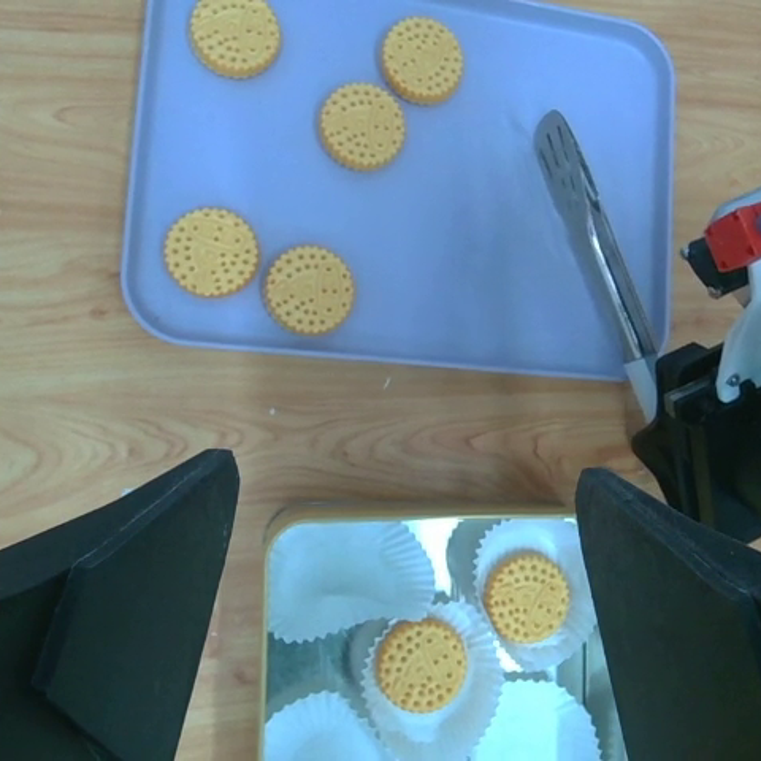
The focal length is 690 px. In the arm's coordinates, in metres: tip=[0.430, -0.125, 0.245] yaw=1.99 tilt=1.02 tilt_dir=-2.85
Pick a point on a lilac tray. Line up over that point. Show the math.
Lilac tray: pixel (443, 225)
Where the gripper would land: (322, 473)
Offset right in the picture ≈ 0.063 m
Offset up in the picture ≈ 0.142 m
Picture right, in the arm's axes = (cos(yaw), sin(yaw)) = (cos(1.99), sin(1.99)) = (-0.407, 0.913)
Picture up, in the arm's axes = (-sin(yaw), cos(yaw)) = (-0.913, -0.407)
Move = offset right · picture right + offset up · picture up = 0.063 · (-0.407, 0.913) + 0.142 · (-0.913, -0.407) = (-0.155, 0.000) m
New position = tip + move = (0.430, -0.125) + (-0.155, 0.000) = (0.275, -0.125) m
Length of the move = √((-0.155)² + 0.000²) = 0.155 m
Lined up before the move (within 0.02 m)? 0.155 ≥ 0.02, so no
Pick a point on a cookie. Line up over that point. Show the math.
Cookie: pixel (359, 111)
Where the gripper would land: (322, 473)
Offset right in the picture ≈ 0.012 m
Offset up in the picture ≈ 0.199 m
Picture right, in the arm's axes = (cos(yaw), sin(yaw)) = (cos(1.99), sin(1.99)) = (-0.407, 0.913)
Picture up, in the arm's axes = (-sin(yaw), cos(yaw)) = (-0.913, -0.407)
Move = offset right · picture right + offset up · picture up = 0.012 · (-0.407, 0.913) + 0.199 · (-0.913, -0.407) = (-0.187, -0.070) m
New position = tip + move = (0.430, -0.125) + (-0.187, -0.070) = (0.243, -0.195) m
Length of the move = √((-0.187)² + (-0.070)²) = 0.200 m
Lined up before the move (within 0.02 m)? 0.200 ≥ 0.02, so no
